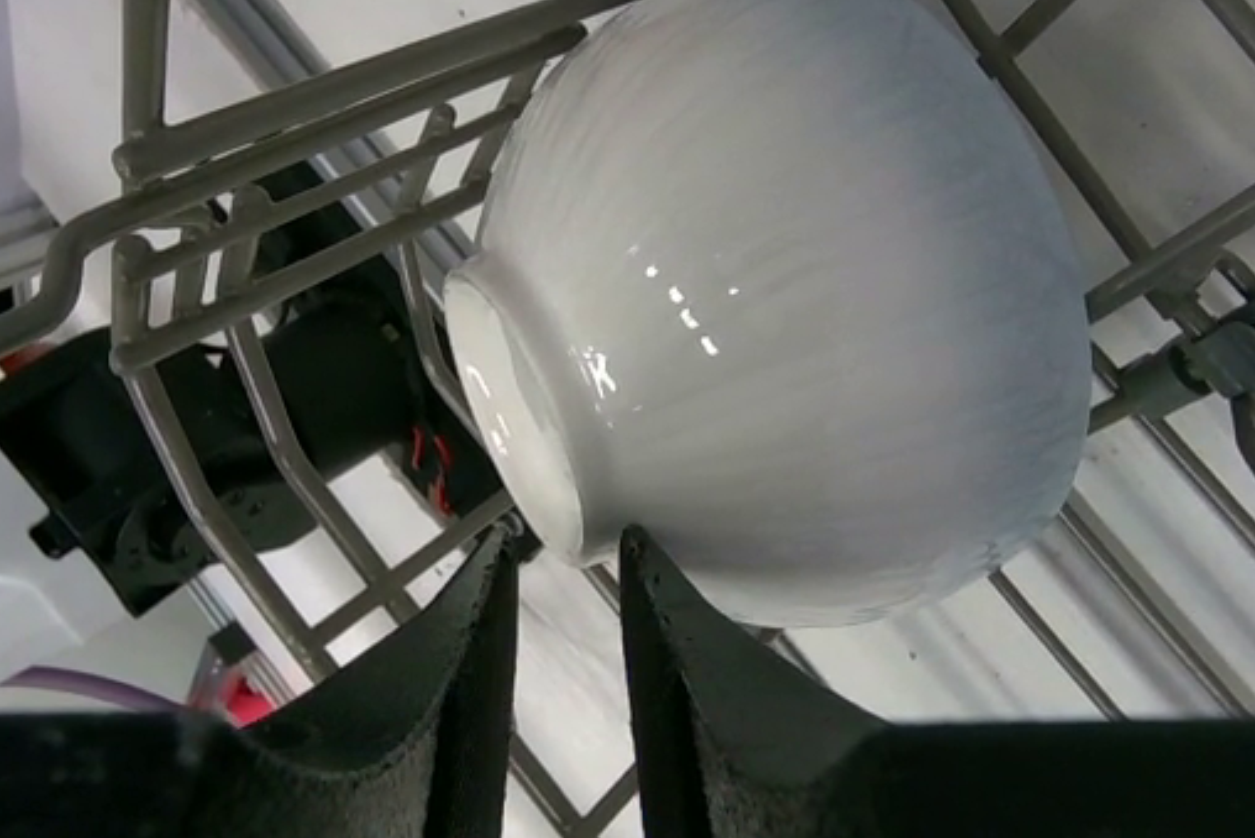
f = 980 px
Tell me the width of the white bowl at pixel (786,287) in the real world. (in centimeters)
9.3

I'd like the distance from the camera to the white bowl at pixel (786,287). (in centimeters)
12.3

